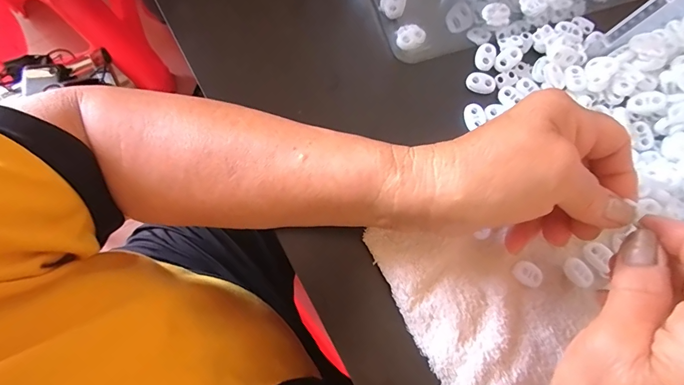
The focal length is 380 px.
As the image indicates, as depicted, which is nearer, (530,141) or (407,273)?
(530,141)

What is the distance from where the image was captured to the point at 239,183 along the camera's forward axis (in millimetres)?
222

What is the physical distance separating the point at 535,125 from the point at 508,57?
0.147 metres

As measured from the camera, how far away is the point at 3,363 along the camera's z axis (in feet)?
0.467

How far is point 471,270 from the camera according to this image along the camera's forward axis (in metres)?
0.261

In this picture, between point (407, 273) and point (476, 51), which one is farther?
point (476, 51)

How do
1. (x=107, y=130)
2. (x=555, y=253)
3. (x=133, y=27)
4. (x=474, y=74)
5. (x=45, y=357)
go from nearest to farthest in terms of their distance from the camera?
(x=45, y=357) < (x=107, y=130) < (x=555, y=253) < (x=474, y=74) < (x=133, y=27)

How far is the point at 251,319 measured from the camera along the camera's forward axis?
317 mm

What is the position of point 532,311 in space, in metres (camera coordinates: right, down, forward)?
(0.129, 0.080, 0.259)

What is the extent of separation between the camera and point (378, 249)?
0.263 m

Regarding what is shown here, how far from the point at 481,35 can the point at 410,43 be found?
0.055m

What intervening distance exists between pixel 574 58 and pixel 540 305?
0.190 meters

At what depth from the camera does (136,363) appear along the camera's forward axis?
0.610 feet

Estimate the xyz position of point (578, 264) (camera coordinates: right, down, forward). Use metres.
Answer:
(0.160, 0.049, 0.260)

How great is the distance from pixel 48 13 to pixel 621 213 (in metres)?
1.496

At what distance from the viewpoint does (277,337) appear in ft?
1.102

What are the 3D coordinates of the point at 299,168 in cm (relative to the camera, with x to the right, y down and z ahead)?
(-2.4, -1.3, 21.2)

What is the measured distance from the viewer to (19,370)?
14.5 centimetres

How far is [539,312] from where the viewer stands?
0.259 meters

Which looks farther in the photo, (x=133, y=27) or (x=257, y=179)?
(x=133, y=27)

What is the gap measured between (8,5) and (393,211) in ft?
4.534

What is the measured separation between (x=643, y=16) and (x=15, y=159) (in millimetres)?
382

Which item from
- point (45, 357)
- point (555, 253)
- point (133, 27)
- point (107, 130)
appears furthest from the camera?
point (133, 27)
